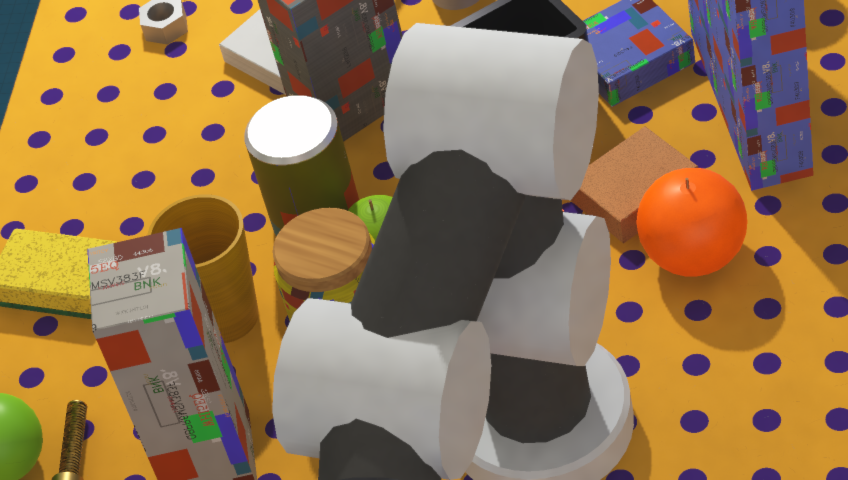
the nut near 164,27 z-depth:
6.6 ft.
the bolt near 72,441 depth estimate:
5.6 ft.
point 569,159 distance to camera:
4.7 ft.
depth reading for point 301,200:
5.8 ft.
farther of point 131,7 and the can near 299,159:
Point 131,7.
